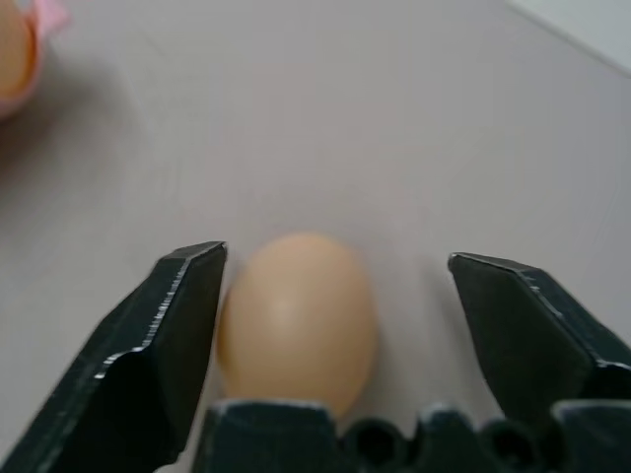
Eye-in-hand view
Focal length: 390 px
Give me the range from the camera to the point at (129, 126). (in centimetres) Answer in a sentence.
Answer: I'd estimate 13.4 centimetres.
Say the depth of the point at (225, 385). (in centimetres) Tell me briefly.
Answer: 8.6 centimetres.
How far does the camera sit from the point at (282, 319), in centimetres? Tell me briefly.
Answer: Somewhere near 7.9 centimetres.
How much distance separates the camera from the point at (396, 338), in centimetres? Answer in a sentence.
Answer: The point at (396, 338) sits about 10.5 centimetres away.
